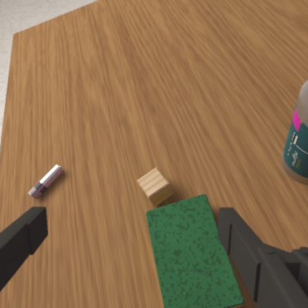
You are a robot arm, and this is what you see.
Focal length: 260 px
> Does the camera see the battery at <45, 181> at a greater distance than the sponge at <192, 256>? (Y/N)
Y
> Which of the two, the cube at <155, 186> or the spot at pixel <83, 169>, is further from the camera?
the spot at pixel <83, 169>
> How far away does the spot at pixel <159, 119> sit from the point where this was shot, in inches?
14.7 inches
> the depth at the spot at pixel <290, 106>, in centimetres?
33.0 centimetres
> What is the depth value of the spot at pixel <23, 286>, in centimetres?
29.1 centimetres
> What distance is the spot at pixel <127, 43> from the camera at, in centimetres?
49.4 centimetres
